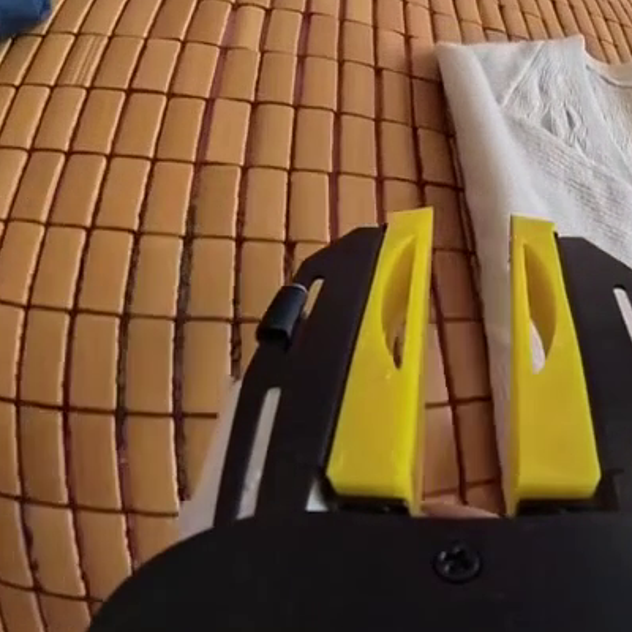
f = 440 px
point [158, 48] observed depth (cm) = 23
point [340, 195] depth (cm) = 22
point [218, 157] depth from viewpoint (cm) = 22
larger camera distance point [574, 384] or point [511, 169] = point [511, 169]
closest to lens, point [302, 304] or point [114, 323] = point [302, 304]
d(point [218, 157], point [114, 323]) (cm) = 9
